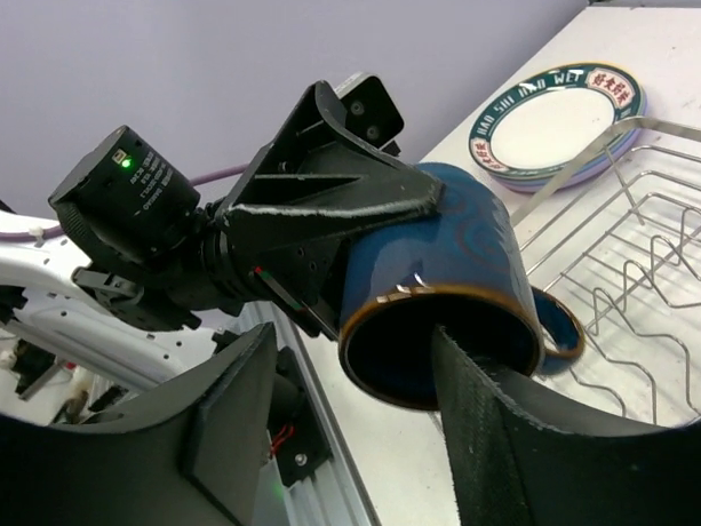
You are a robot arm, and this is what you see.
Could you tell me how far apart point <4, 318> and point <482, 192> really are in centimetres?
49.6 centimeters

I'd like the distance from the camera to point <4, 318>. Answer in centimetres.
44.7 centimeters

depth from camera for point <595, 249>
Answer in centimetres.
46.5 centimeters

